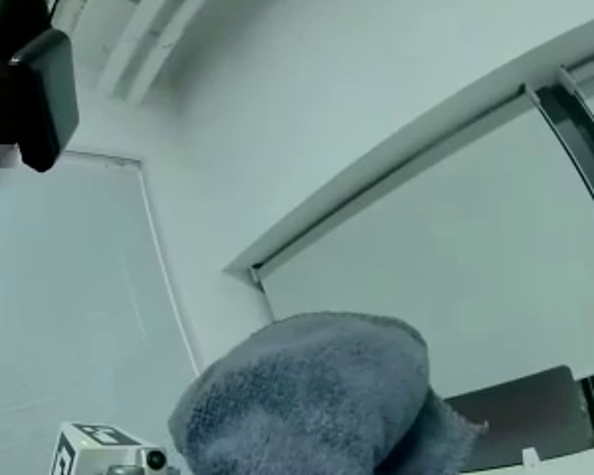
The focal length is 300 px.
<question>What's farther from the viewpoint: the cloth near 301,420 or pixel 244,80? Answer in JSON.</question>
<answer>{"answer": "pixel 244,80"}</answer>
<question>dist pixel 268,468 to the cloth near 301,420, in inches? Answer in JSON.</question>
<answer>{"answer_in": 0.7}</answer>
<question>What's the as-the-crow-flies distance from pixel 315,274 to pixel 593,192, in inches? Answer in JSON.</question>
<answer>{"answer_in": 33.3}</answer>
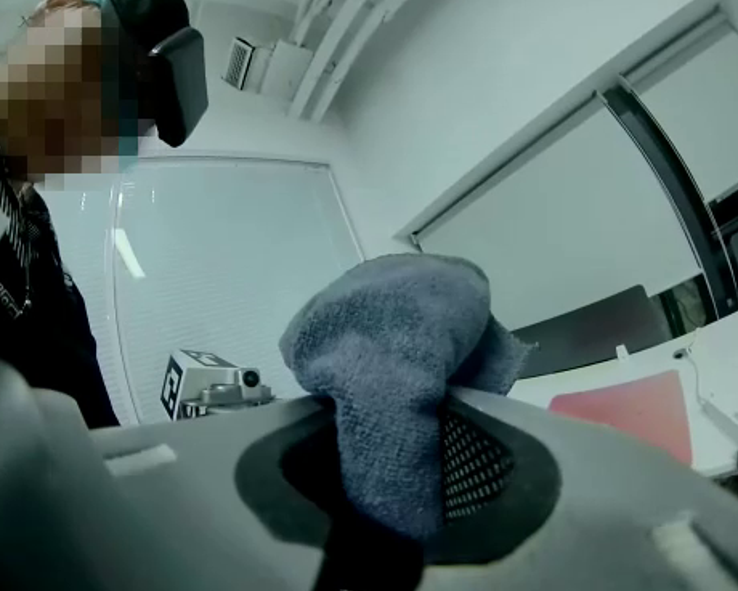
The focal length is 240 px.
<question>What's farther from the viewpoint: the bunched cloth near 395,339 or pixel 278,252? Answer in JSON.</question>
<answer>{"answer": "pixel 278,252"}</answer>
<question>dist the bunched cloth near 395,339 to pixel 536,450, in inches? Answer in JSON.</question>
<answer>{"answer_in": 2.3}</answer>
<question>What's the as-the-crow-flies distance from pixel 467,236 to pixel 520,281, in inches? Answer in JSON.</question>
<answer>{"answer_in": 13.1}</answer>
